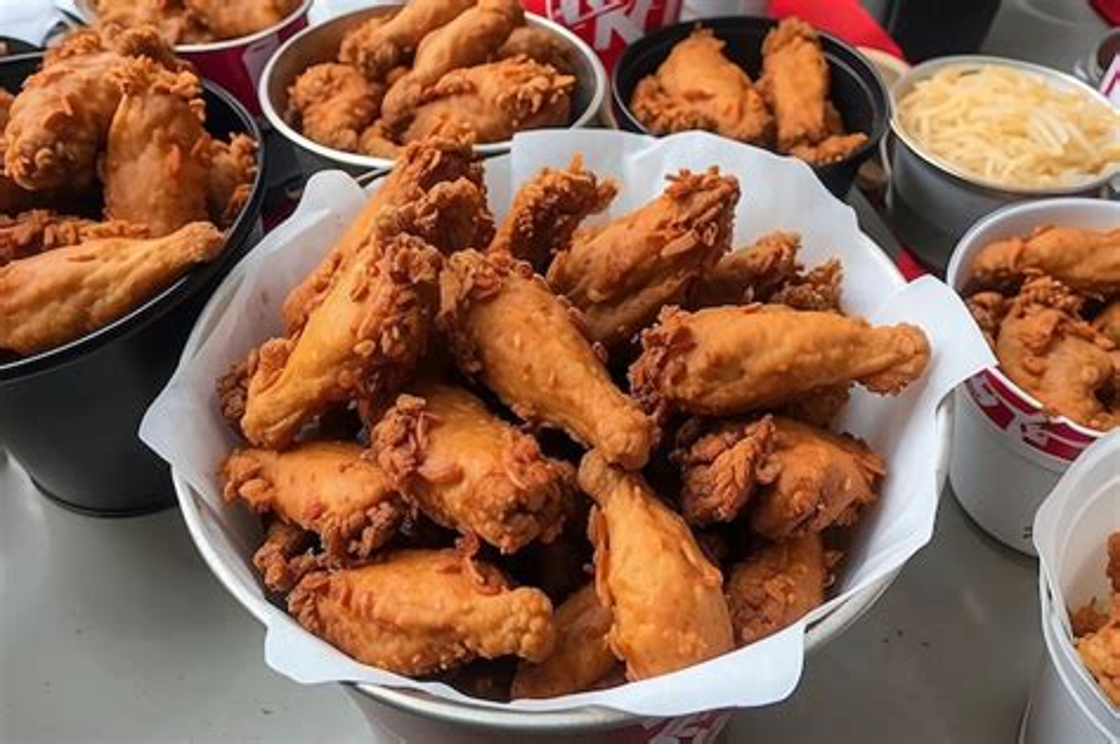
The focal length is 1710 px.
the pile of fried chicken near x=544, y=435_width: 21 centimetres
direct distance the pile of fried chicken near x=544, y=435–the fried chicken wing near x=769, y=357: 7 centimetres
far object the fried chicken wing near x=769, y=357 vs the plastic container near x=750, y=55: The plastic container
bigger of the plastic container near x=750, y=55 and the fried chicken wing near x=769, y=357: The plastic container
